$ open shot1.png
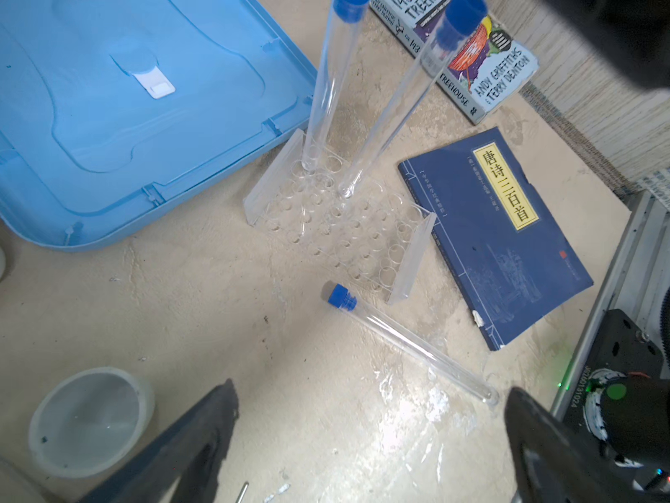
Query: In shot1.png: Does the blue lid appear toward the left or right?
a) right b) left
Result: b) left
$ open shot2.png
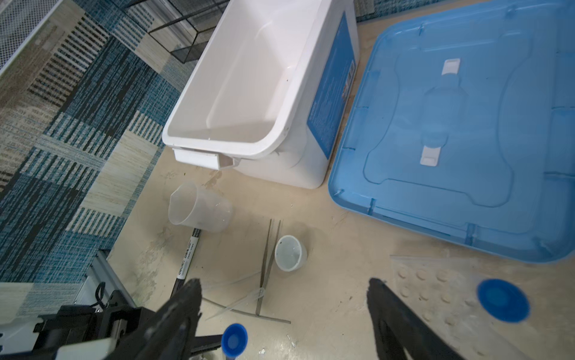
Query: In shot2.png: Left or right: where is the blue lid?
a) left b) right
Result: b) right
